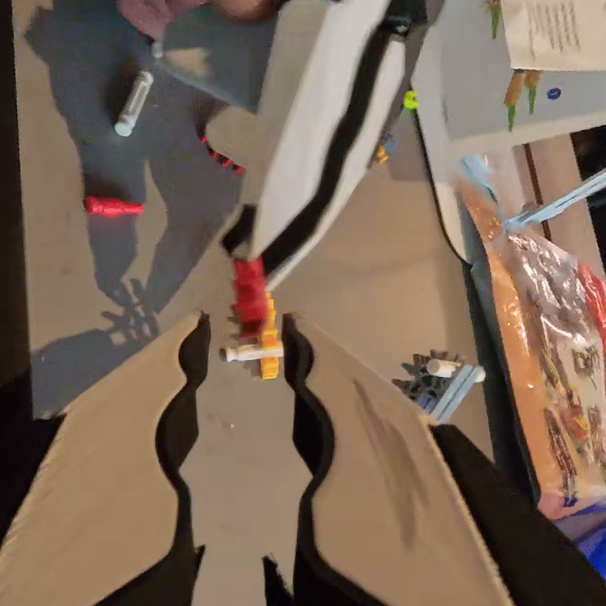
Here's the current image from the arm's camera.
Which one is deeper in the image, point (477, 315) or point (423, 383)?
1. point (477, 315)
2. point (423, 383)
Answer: 1.
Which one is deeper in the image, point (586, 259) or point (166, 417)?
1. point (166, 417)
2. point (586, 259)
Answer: 2.
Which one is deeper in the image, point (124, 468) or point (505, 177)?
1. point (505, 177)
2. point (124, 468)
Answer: 1.
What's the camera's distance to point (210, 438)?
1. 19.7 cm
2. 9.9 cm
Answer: 1.
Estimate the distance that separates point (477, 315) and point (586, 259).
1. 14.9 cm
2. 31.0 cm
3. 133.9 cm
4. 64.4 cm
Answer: 2.
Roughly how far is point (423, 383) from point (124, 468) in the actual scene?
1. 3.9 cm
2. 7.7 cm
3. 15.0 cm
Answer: 3.
